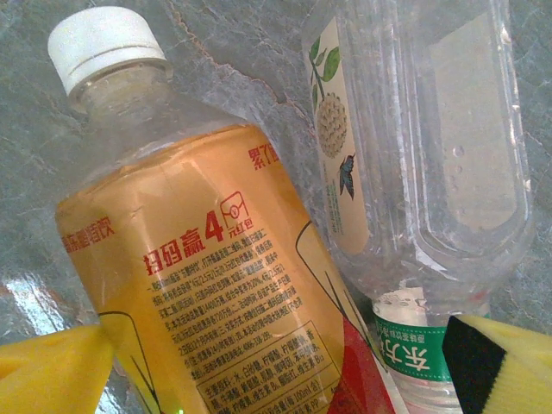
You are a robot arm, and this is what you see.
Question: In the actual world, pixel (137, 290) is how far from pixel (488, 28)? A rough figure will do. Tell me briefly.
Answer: As the crow flies, pixel (137, 290) to pixel (488, 28) is 128 millimetres.

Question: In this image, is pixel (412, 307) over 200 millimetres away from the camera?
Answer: no

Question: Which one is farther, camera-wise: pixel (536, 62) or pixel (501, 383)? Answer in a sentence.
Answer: Checking pixel (536, 62) against pixel (501, 383), the farther from the camera turns out to be pixel (536, 62).

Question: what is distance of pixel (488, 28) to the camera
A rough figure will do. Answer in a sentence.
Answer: From the viewpoint of this photo, pixel (488, 28) is 107 millimetres away.

